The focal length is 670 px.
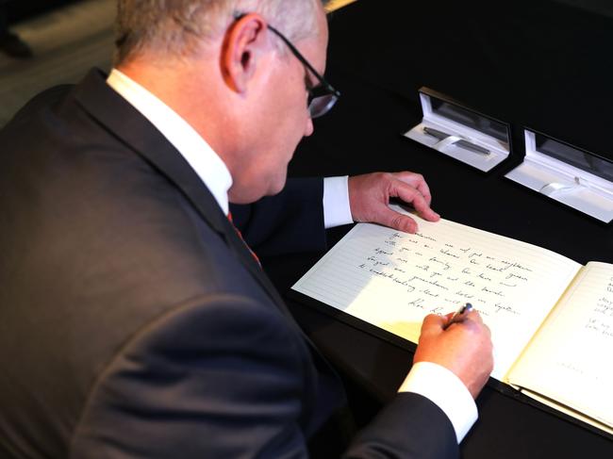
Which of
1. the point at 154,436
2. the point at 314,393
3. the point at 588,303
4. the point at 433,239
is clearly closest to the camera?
the point at 154,436

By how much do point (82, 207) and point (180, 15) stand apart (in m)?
0.25

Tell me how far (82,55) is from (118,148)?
298 centimetres

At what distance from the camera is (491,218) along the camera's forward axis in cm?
123

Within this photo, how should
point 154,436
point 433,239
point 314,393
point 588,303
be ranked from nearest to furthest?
1. point 154,436
2. point 314,393
3. point 588,303
4. point 433,239

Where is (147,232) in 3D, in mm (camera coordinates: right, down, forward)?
(-171, 3, 723)

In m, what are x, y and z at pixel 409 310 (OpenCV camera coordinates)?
(0.16, 0.13, 1.05)

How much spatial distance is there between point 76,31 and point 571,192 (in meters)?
3.25

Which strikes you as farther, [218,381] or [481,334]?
[481,334]

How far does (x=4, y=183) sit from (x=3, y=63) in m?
3.03

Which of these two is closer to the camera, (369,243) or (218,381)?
(218,381)

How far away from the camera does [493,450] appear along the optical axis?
2.86 ft

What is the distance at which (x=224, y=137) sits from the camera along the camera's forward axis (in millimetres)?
853

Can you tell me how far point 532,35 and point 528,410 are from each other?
3.92 ft

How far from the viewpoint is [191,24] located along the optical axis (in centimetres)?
79

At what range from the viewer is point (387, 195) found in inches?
49.0

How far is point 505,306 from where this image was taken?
1.03 meters

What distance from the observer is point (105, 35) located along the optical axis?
12.2ft

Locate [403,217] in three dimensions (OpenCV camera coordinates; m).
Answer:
(0.18, -0.02, 1.22)

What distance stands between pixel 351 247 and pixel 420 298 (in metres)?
0.18

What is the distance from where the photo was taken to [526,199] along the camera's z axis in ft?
4.15

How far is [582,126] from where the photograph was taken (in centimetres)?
140

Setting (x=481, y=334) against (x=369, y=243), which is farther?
(x=369, y=243)
